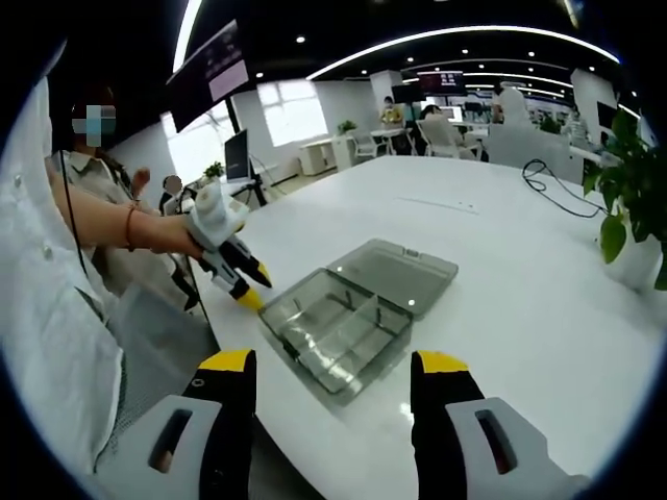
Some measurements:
<question>Find the depth of the spot at 491,269.</question>
<answer>291 millimeters</answer>
<question>Work out how far the spot at 436,269 is from the spot at 205,282.</question>
<answer>492 millimeters</answer>
<question>Which object, the spot at 361,236 or the spot at 436,269, has more distance to the camera?</question>
<answer>the spot at 361,236</answer>
<question>the depth at the spot at 174,143?</question>
<answer>3449 millimeters</answer>
<question>Camera-wise, the spot at 352,102 or the spot at 163,311, which is closer?</question>
<answer>the spot at 163,311</answer>
<question>Give me the depth of the spot at 205,282.</question>
<answer>468 millimeters</answer>
